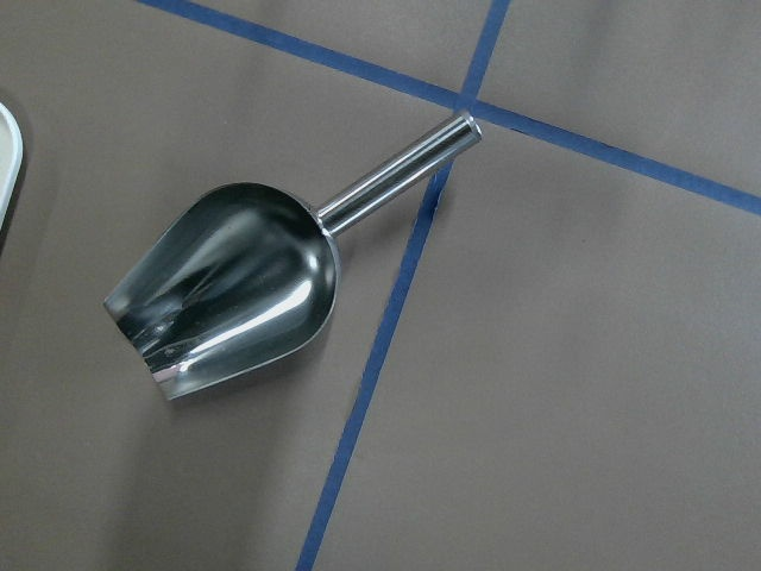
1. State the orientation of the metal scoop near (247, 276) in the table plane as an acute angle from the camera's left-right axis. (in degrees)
36°
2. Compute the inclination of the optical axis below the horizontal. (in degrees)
86°
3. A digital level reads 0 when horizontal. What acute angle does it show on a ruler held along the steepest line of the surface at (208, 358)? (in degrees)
8°
